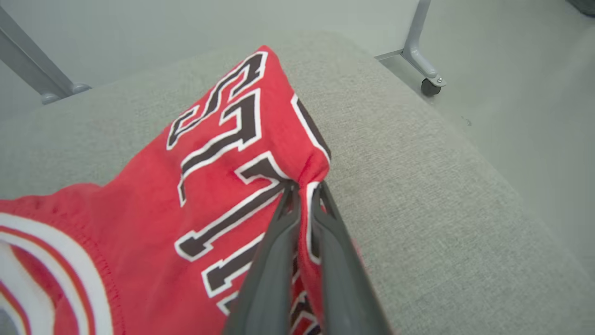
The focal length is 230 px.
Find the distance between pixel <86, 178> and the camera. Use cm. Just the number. 18.8
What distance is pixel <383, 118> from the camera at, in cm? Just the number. 22.6
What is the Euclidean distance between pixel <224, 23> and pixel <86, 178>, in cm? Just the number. 50.2
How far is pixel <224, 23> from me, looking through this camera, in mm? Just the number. 543
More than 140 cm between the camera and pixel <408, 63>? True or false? False
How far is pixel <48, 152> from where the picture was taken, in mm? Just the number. 205
